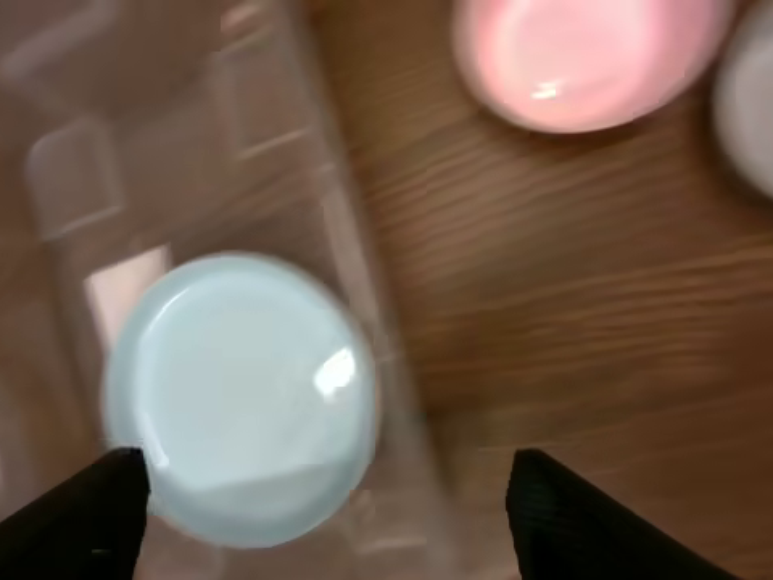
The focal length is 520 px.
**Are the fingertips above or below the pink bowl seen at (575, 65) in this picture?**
The fingertips appear below the pink bowl seen at (575, 65) in the picture.

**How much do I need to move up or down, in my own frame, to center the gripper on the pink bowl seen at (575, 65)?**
Approximately 64 mm up.

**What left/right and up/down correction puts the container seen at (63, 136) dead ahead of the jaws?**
Approximately 201 mm left and 11 mm up.

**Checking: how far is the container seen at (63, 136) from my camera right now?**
Estimated at 404 mm.

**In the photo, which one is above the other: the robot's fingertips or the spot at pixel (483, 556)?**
In the photo, the robot's fingertips are above the spot at pixel (483, 556).

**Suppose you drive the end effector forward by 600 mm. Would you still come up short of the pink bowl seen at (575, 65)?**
No.

